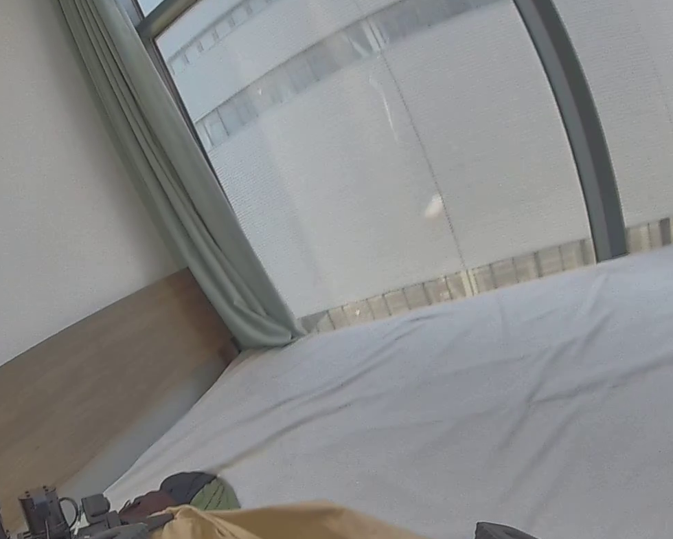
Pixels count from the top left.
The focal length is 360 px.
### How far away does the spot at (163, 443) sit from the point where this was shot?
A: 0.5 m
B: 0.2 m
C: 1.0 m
C

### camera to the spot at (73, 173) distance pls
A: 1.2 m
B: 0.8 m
A

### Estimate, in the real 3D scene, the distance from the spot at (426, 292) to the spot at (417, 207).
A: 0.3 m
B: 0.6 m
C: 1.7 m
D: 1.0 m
A

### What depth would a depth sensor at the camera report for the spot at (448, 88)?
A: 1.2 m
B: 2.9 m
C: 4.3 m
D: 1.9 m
A

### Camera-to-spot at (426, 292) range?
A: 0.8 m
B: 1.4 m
B

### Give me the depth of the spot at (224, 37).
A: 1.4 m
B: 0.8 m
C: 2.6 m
A

